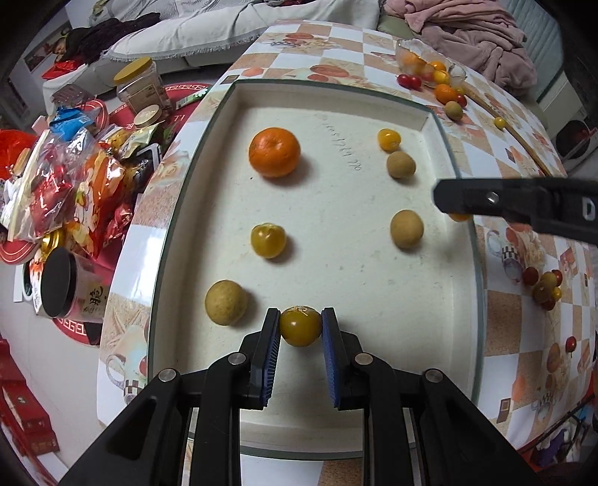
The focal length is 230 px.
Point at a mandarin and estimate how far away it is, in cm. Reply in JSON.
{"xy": [275, 151], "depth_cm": 14.6}
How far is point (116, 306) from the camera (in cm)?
14.1
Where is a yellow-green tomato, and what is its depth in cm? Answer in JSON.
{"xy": [301, 327], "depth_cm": 10.9}
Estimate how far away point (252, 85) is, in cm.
18.0
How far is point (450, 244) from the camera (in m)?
0.16
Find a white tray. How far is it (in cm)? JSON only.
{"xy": [336, 269], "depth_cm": 15.4}
